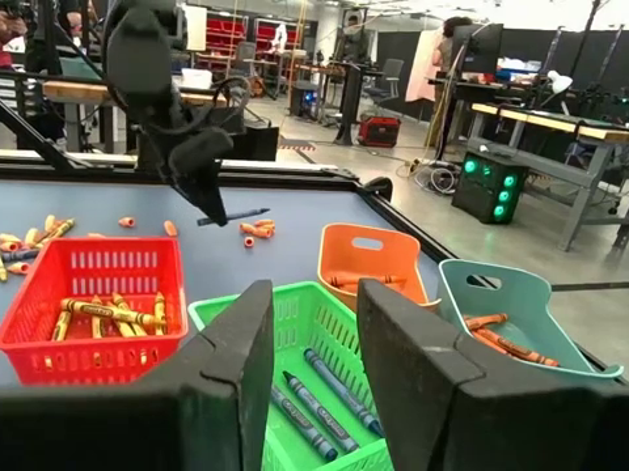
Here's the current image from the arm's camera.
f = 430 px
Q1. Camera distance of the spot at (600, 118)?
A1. 3.54 meters

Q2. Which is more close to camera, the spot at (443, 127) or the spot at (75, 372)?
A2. The spot at (75, 372)

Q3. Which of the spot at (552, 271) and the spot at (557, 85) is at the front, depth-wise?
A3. The spot at (552, 271)

